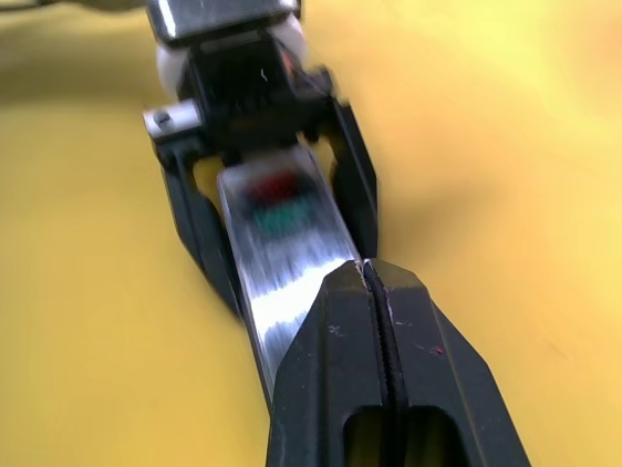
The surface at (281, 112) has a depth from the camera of 18 cm.
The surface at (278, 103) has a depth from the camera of 17 cm.
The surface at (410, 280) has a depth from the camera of 8 cm.
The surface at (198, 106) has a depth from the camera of 17 cm.
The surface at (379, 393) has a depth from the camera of 6 cm.
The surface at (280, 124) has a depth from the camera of 18 cm.
